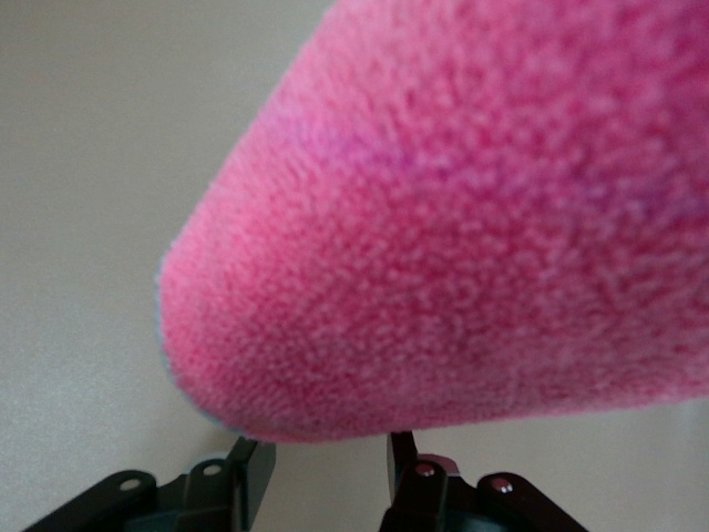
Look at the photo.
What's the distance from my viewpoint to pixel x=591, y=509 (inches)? 13.8 inches
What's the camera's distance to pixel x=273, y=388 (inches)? 4.5 inches
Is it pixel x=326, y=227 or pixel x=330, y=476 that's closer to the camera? pixel x=326, y=227
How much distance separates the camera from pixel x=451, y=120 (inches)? 3.3 inches
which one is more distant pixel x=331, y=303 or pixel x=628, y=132 pixel x=331, y=303
